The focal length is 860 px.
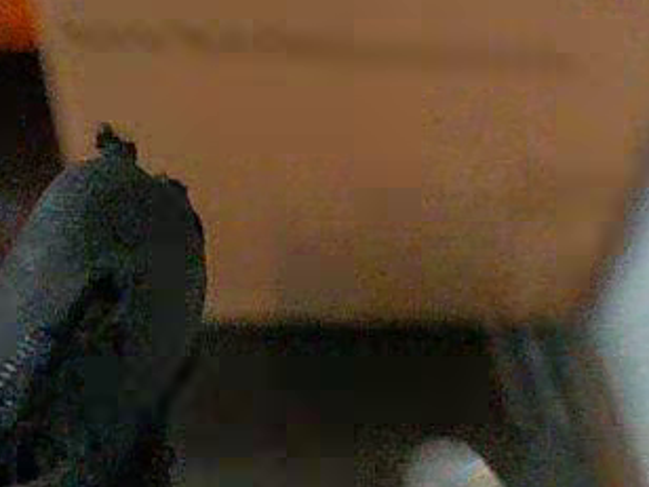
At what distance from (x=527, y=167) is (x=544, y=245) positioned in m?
0.04

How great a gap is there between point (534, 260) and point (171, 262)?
0.734 ft

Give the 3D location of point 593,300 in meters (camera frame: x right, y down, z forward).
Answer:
(0.103, 0.022, 0.316)

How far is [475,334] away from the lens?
1.075ft

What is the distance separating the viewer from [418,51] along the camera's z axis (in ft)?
0.73

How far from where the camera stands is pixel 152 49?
223 millimetres

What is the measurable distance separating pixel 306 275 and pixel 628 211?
0.368 feet

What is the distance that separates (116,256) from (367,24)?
6.02 inches

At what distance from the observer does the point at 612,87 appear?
0.23 m

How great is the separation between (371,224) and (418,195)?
2.0cm

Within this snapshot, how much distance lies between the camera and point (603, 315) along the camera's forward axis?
32.3 cm

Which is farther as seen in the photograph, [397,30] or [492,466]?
[492,466]

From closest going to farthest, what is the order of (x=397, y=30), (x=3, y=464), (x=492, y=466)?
(x=3, y=464) → (x=397, y=30) → (x=492, y=466)

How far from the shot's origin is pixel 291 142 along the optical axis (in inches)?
9.73

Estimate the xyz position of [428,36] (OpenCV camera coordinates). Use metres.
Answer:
(0.028, -0.055, 0.220)

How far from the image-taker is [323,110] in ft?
0.78

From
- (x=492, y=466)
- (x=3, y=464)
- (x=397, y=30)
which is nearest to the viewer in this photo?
(x=3, y=464)

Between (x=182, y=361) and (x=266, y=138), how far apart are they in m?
0.16

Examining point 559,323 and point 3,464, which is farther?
point 559,323

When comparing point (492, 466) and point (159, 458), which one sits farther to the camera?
point (492, 466)

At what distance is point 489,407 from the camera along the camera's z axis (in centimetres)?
31.9

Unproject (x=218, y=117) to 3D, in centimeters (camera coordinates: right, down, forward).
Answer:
(-2.9, -3.6, 24.0)

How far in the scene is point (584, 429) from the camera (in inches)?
12.42
